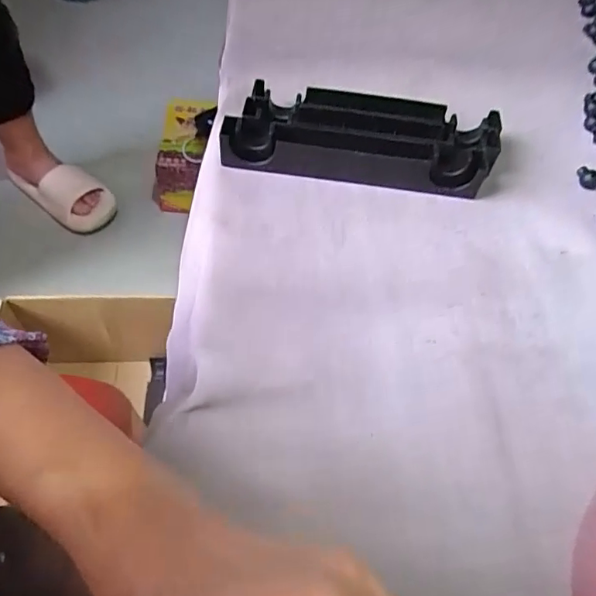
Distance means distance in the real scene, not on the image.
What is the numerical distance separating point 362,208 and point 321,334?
11.8cm

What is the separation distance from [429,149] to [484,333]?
0.150 meters

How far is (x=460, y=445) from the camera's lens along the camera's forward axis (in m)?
0.300

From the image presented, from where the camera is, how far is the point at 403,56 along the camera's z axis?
55.0 cm

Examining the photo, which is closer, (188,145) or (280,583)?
(280,583)

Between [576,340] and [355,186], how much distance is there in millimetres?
187

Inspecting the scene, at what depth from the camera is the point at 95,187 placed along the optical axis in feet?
3.437

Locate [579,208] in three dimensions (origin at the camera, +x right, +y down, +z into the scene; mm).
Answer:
(218, -69, 418)

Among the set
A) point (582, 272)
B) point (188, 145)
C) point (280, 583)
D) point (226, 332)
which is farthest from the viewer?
point (188, 145)

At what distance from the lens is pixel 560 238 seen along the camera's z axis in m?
0.399

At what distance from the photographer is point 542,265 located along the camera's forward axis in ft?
1.245

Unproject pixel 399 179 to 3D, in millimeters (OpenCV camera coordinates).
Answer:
(77, -90, 411)

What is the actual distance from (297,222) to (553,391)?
0.201m

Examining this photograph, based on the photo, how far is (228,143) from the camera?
399 mm

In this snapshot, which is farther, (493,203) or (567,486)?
(493,203)

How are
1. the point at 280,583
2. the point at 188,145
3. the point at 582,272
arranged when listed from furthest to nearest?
the point at 188,145
the point at 582,272
the point at 280,583

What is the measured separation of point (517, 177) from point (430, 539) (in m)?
0.293

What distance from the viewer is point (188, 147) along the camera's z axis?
3.398 feet

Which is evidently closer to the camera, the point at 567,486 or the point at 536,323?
the point at 567,486

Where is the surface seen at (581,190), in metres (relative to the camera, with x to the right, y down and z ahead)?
(0.227, -0.086, 0.431)

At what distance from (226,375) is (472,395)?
14.5cm

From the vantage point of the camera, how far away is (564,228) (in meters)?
0.404

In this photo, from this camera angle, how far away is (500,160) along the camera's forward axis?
43.5 centimetres
